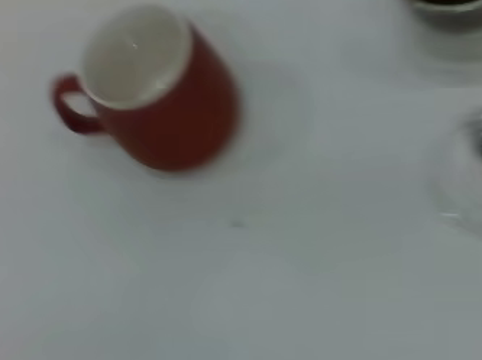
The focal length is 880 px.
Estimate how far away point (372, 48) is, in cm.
59.9
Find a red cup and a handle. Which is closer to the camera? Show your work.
Red cup: pixel (157, 84), depth ≈ 53.7 cm
Handle: pixel (67, 84), depth ≈ 61.3 cm
Compare the depths: 53.7 < 61.3
Answer: red cup
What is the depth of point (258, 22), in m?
0.640
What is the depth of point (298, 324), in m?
0.545
